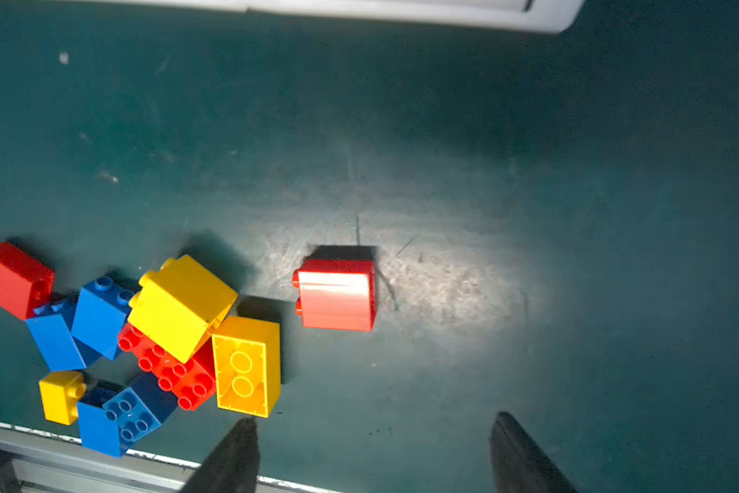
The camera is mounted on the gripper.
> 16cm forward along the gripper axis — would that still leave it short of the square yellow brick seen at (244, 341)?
no
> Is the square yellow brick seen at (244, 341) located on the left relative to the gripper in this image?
yes
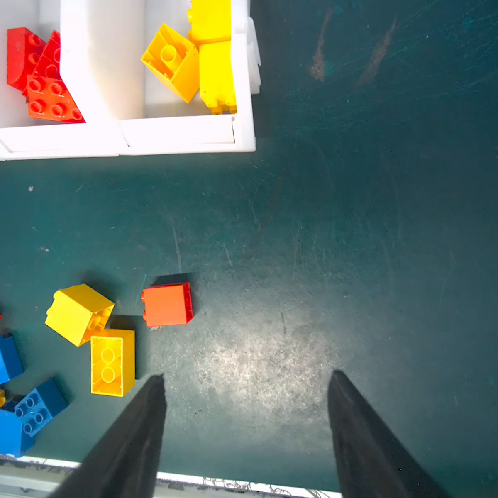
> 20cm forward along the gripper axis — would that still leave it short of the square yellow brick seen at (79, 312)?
no
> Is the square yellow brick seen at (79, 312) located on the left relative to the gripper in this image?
yes
